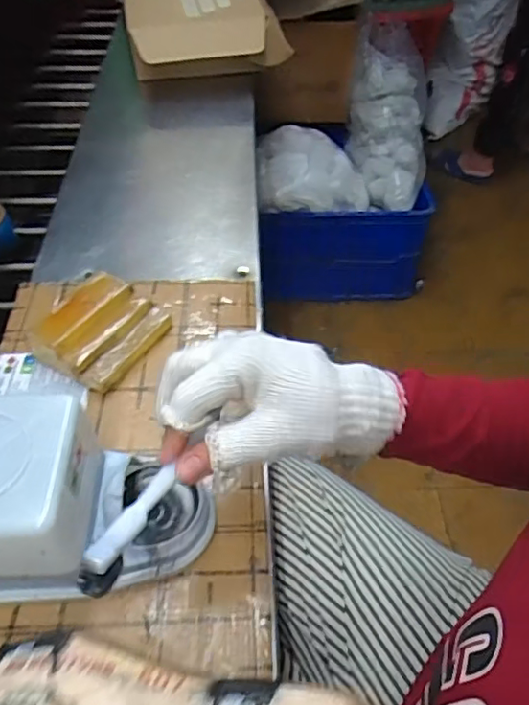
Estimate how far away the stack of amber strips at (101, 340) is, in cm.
52.3
